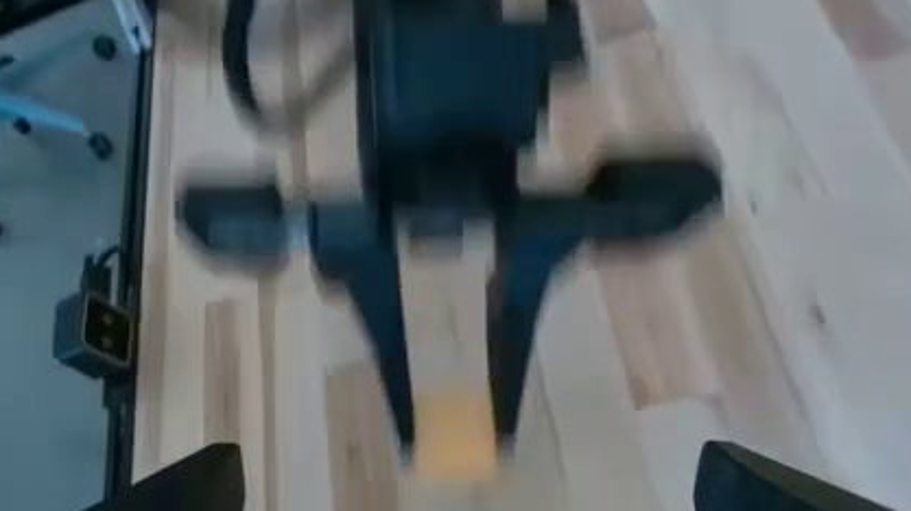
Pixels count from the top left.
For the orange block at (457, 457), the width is 2.7 cm.
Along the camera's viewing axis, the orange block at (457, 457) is 24.5 cm out.
